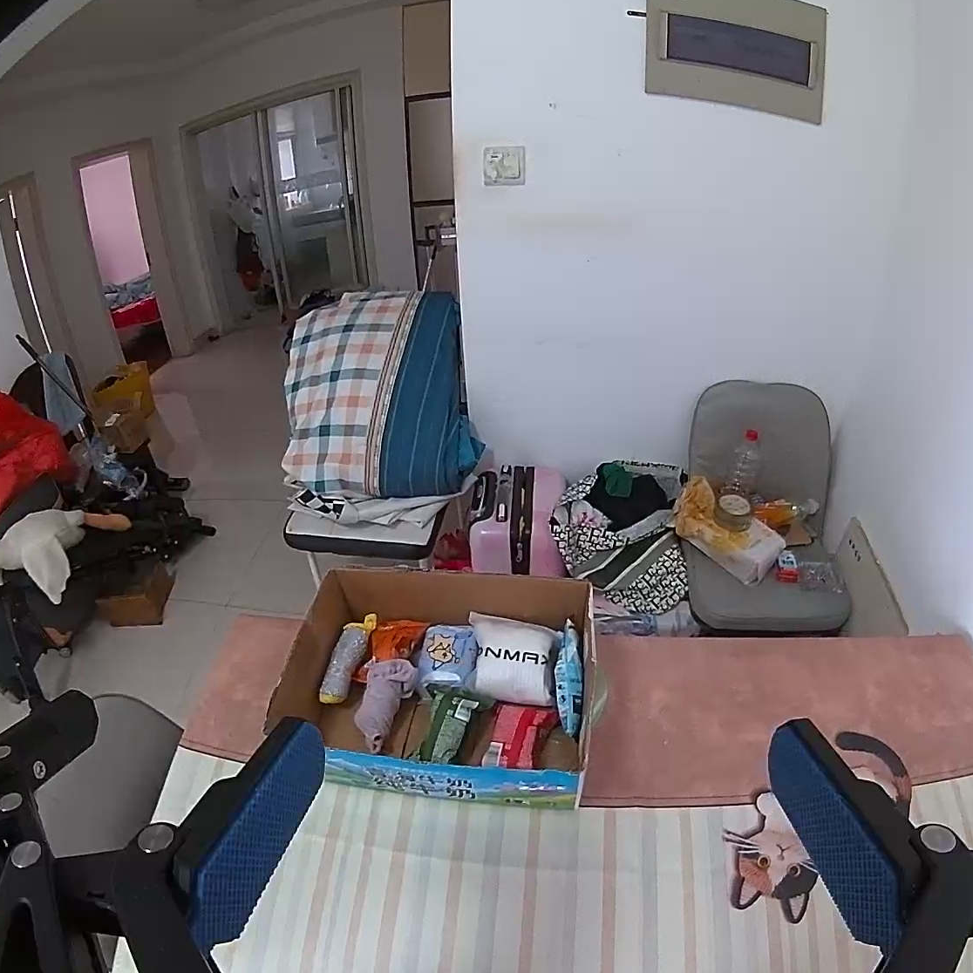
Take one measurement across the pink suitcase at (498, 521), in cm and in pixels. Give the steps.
True size ~ 18.2 cm
Endpoints: (471, 521), (548, 521)
Apparent size = 548 - 471 = 77 px
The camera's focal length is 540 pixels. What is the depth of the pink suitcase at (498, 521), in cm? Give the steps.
Depth = focal length * true size / apparent size = 540 * 18.2 / 77 = 127.6 cm
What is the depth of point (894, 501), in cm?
99.6
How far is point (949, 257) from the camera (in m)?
0.68
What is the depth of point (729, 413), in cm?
123.0
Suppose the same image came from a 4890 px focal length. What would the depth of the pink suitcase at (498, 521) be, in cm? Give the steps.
Depth = focal length * true size / apparent size = 4890 * 18.2 / 77 = 1155.8 cm
